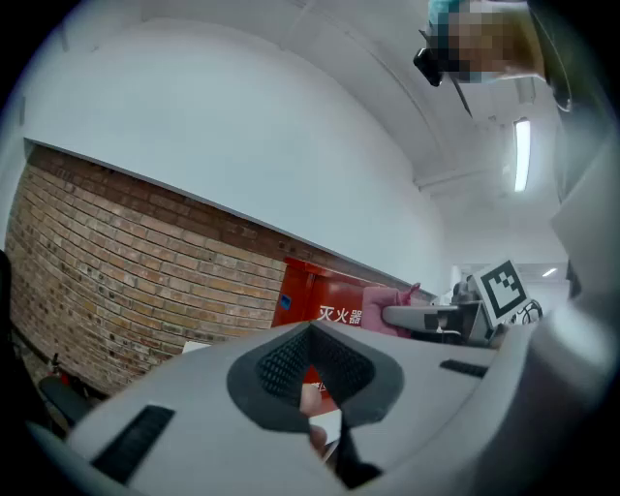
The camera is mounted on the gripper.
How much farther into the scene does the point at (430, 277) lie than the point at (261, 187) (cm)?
125.6 cm
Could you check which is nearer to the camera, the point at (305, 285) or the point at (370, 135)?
The point at (305, 285)
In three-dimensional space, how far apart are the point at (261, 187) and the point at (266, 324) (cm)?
73.9 cm
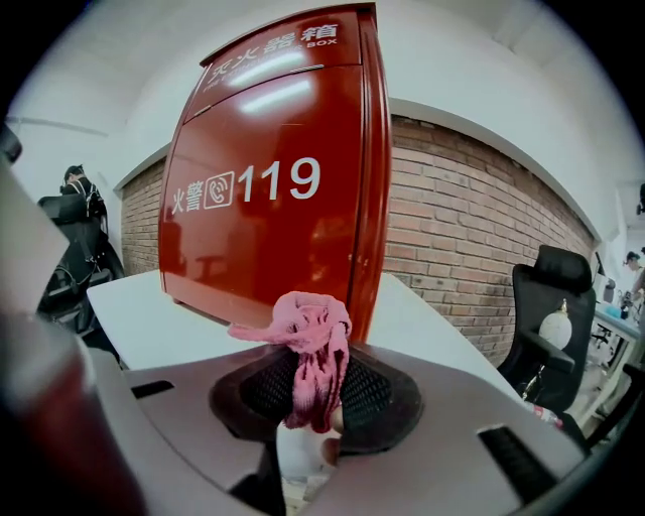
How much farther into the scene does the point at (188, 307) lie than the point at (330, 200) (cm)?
10.2 cm
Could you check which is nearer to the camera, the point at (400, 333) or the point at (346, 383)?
The point at (346, 383)
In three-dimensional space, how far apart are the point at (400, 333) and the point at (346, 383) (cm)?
16.5 cm
